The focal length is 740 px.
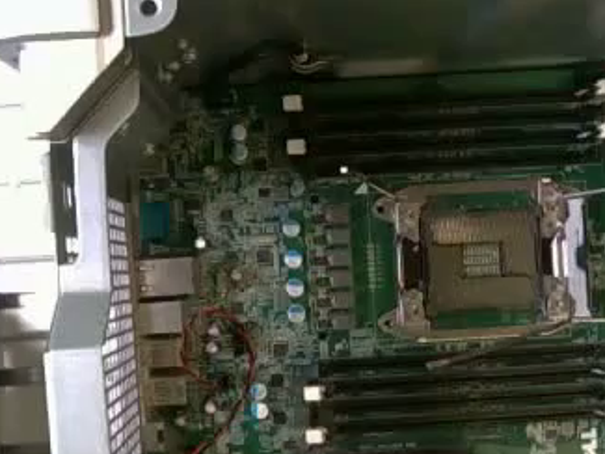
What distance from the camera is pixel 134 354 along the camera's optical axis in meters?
0.315

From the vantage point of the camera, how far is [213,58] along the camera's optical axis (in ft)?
0.993

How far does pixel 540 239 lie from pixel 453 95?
0.082 meters

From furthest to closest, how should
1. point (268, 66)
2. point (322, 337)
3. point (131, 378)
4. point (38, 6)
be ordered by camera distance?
point (322, 337) > point (268, 66) > point (131, 378) > point (38, 6)

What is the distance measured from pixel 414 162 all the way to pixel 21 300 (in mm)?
211

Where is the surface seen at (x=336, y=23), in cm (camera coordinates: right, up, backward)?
(1.2, 7.4, -27.6)

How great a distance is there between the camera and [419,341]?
359mm

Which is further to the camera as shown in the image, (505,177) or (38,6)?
(505,177)

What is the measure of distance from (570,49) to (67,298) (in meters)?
0.249

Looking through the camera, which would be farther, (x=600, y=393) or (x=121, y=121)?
(x=600, y=393)

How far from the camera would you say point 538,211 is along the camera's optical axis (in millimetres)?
364

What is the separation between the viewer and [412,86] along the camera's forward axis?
36.6 centimetres

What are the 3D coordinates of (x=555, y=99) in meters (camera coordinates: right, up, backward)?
(0.122, 0.061, -0.362)

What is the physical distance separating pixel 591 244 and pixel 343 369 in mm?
138

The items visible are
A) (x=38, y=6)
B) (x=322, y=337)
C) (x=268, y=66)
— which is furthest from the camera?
(x=322, y=337)

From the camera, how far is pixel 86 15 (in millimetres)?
212

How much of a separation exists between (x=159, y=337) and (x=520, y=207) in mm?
186

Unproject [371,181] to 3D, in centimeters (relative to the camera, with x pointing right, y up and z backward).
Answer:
(3.3, 2.2, -36.3)

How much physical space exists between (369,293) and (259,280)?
54mm

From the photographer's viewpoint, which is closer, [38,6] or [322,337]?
[38,6]

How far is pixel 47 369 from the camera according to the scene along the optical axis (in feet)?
0.673

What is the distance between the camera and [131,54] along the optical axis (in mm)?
223

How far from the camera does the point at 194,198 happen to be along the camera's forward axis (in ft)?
1.189
